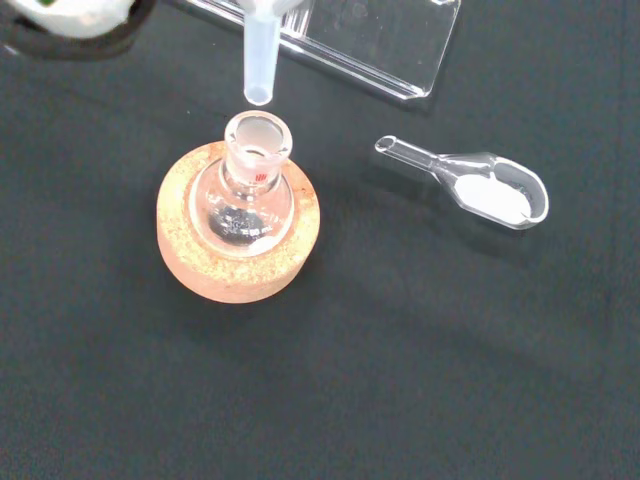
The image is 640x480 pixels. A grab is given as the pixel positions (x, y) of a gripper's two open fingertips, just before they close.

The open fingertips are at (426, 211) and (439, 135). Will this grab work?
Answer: Yes

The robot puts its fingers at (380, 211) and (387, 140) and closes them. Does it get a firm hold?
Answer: No

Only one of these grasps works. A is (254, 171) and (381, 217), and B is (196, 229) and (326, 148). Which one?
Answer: B

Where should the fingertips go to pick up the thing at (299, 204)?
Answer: [[163, 158], [321, 214]]

